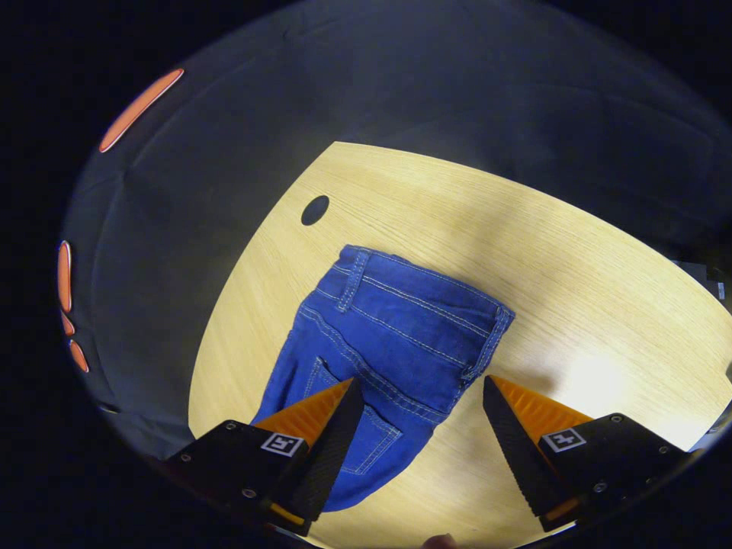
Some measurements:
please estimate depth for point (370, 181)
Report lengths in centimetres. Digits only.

34.3

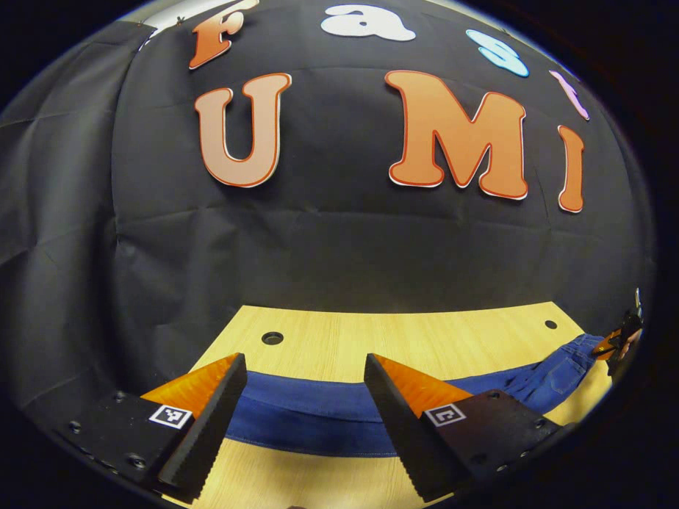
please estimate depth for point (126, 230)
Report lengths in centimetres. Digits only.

41.1

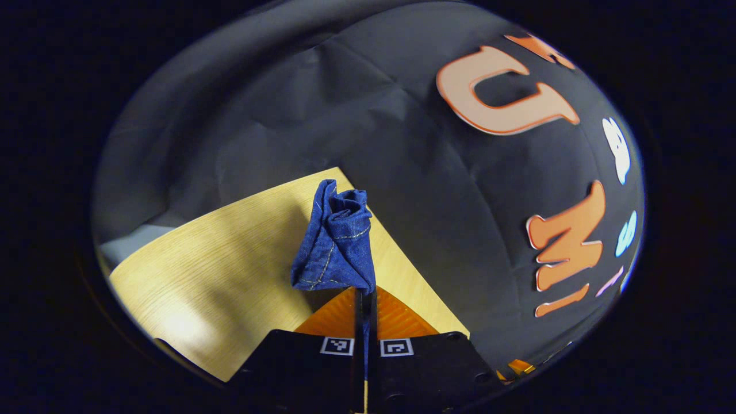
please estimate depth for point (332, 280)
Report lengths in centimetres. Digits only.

12.9

